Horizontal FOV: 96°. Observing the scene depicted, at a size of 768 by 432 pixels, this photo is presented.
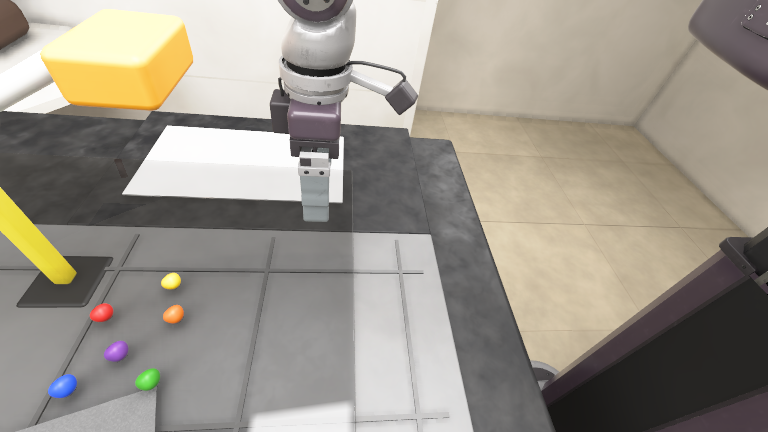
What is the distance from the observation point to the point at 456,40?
218.8cm

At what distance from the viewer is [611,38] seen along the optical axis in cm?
224.8

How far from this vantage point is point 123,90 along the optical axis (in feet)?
0.862

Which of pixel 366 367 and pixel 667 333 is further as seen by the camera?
pixel 667 333

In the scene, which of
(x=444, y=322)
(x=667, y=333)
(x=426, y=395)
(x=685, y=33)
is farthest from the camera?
(x=685, y=33)

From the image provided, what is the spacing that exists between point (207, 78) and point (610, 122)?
2835 millimetres

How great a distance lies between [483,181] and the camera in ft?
6.640

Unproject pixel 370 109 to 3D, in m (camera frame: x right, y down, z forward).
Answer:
(-0.067, -0.532, 1.725)

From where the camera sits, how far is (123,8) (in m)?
1.339

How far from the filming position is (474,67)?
2.322 meters

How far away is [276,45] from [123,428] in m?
1.467

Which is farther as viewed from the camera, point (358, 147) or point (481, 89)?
point (481, 89)

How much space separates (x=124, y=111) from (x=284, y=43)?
180.1 cm

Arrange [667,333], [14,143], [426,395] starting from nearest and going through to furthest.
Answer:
[426,395], [667,333], [14,143]

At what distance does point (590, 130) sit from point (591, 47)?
610mm

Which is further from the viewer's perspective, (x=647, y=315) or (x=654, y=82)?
(x=654, y=82)

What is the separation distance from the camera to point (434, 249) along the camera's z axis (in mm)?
649

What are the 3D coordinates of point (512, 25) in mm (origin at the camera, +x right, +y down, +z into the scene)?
(799, -1185, 2147)

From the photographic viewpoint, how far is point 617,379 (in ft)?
2.305

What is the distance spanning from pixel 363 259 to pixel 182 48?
15.55 inches

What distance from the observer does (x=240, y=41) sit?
4.772 ft

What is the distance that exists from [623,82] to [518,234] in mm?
1647

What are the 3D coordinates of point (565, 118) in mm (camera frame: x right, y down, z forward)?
(1401, -753, 2665)
